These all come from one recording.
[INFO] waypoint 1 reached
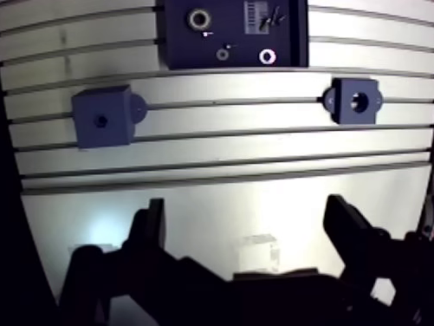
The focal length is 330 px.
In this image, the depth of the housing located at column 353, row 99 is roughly 53.0 cm.
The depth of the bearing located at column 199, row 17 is 45.1 cm.
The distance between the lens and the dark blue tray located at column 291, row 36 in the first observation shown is 47.2 cm.
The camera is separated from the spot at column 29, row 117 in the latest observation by 48.1 cm.
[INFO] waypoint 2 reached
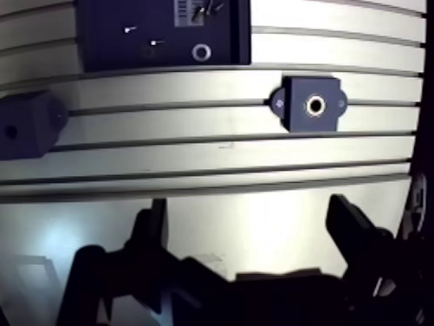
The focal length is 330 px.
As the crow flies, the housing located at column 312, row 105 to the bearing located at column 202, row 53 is 16.4 cm.
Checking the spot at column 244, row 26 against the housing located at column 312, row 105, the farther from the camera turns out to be the housing located at column 312, row 105.
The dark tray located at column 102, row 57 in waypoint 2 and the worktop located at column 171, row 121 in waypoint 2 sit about 12.7 cm from each other.
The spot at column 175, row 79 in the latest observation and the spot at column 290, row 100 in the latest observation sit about 15.4 cm from each other.
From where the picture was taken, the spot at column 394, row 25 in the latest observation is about 42.8 cm away.
